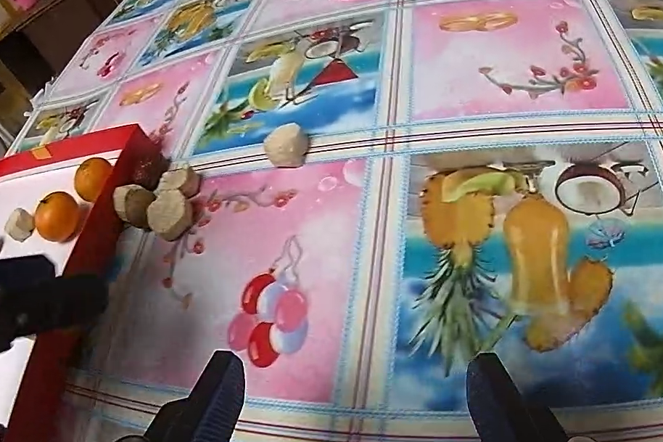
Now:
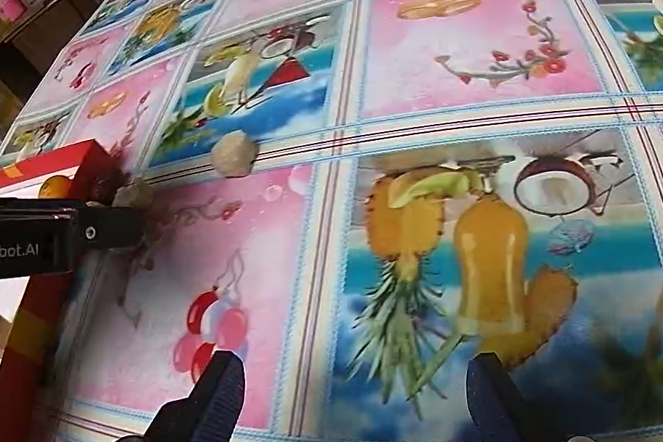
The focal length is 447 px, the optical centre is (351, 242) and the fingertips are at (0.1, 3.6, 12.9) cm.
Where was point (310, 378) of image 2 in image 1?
[373, 354]
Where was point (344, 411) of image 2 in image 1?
[407, 384]
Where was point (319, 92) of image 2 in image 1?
[368, 93]
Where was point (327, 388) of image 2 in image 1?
[390, 363]
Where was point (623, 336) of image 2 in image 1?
[653, 318]
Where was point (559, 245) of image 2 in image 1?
[596, 240]
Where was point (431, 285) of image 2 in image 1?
[485, 271]
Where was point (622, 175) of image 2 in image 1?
[648, 182]
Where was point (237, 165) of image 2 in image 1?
[292, 156]
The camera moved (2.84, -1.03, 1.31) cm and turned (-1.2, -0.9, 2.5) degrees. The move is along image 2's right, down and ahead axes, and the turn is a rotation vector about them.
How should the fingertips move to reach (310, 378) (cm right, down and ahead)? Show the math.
In image 1: (373, 354)
Lens distortion: small
Corrected for the turn = (373, 354) rotated by (1.2, 0.9, -2.5) degrees = (385, 343)
Shift in x = 385 - 310 = 75 px
Pixels from centre = 385 - 351 = 34 px
Depth = (focal length · move right - pixels from centre · move ahead) / shift = (447 · 2.84 - 34 · 1.31) / 75 = (1269.48 - 44.54) / 75 = 1224.94 / 75 = 16.3 cm
Right of the camera ≈ -1.6 cm
Down from the camera ≈ 5.2 cm
Offset = (right, down, depth) - fingertips = (-1.6, 5.2, 16.3) - (0.1, 3.6, 12.9) = (-1.7, 1.6, 3.4) cm
Between the fingers? no
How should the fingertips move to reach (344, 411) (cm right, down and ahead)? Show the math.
In image 1: (407, 384)
Lens distortion: small
Corrected for the turn = (407, 384) rotated by (1.2, 0.9, -2.5) degrees = (420, 371)
Shift in x = 420 - 344 = 76 px
Pixels from centre = 420 - 351 = 69 px
Depth = (focal length · move right - pixels from centre · move ahead) / shift = (447 · 2.84 - 69 · 1.31) / 76 = (1269.48 - 90.39) / 76 = 1179.09 / 76 = 15.5 cm
Right of the camera ≈ -0.3 cm
Down from the camera ≈ 6.2 cm
Offset = (right, down, depth) - fingertips = (-0.3, 6.2, 15.5) - (0.1, 3.6, 12.9) = (-0.4, 2.6, 2.6) cm
Between the fingers? no
